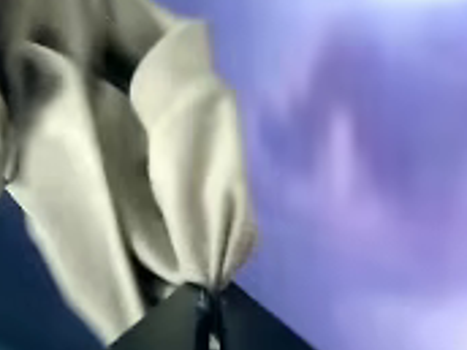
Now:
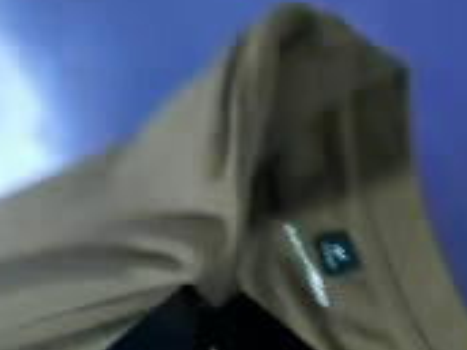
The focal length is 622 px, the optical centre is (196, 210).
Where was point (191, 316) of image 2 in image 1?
on the gripper
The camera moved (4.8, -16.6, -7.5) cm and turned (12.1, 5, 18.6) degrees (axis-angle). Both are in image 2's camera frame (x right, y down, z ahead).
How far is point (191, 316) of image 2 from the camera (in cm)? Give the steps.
Same point in image 1: it moves with the camera, so can't triangulate
Estimated depth ~ 13.6 cm
